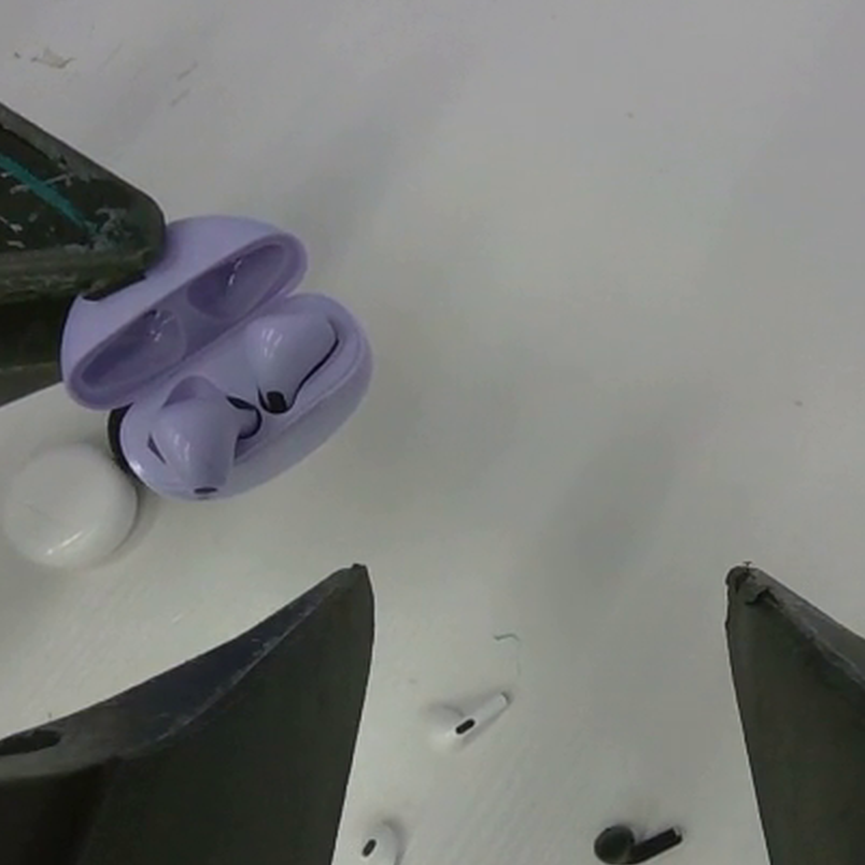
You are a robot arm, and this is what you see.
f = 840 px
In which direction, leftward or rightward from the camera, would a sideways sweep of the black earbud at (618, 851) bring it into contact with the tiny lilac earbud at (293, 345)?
leftward
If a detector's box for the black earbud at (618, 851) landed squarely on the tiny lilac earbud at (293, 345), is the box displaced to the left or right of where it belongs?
left
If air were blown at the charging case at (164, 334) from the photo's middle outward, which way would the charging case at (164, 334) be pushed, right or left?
left
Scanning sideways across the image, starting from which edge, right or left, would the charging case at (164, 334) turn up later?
right
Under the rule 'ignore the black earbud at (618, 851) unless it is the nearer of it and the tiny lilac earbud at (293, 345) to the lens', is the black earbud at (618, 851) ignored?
yes
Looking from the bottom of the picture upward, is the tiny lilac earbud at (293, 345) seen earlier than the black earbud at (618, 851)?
no
